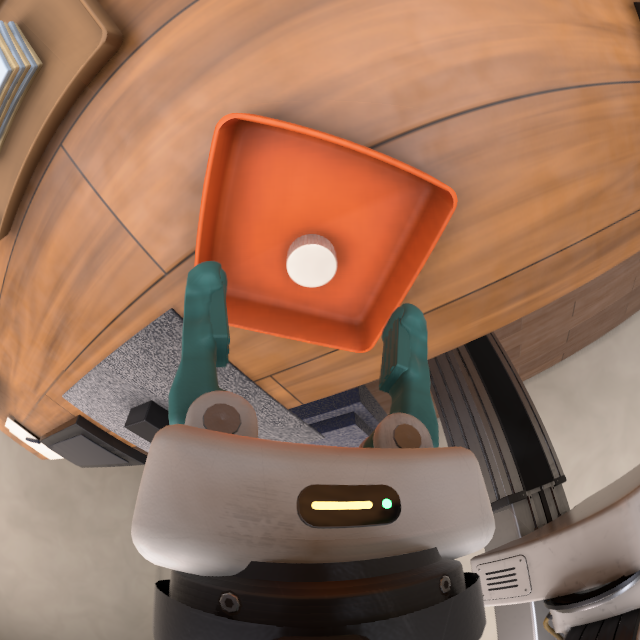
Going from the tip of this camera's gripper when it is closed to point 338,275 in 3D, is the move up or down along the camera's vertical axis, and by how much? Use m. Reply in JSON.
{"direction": "up", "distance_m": 0.023}

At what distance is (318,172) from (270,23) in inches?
3.88

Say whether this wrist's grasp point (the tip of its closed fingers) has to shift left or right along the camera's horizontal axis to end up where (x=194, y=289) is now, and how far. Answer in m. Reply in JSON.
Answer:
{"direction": "left", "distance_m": 0.041}

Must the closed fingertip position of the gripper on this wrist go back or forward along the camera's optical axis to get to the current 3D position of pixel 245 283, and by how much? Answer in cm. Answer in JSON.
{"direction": "forward", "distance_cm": 7.5}

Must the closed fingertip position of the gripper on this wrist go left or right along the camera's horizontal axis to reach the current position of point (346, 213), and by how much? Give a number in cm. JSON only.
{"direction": "right", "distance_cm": 2.1}

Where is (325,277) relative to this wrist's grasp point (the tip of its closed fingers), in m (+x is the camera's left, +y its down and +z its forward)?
(-0.008, -0.019, 0.055)

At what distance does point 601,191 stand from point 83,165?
0.419 m

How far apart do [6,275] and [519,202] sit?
0.504 m

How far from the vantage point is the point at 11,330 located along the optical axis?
0.221 metres

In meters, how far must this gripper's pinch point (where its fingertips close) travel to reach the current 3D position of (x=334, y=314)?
0.098

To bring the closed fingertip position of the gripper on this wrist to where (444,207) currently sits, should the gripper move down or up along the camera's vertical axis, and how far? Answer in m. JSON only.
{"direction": "up", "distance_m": 0.055}

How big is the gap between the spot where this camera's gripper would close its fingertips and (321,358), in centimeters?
14.3

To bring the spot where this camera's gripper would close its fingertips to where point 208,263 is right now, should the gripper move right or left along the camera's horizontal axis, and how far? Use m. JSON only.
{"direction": "left", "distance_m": 0.039}

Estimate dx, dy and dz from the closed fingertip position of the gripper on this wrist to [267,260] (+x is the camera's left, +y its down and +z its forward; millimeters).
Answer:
(32, -32, 64)

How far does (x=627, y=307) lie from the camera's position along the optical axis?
49.45 inches

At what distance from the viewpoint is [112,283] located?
0.631 feet

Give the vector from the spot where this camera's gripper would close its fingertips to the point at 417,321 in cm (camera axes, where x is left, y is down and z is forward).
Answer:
(-4.6, 0.9, -0.8)

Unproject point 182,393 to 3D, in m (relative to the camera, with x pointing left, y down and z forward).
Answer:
(0.036, 0.019, 0.065)

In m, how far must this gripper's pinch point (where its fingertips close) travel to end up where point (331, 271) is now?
0.058

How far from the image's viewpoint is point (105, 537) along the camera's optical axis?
161.6 centimetres
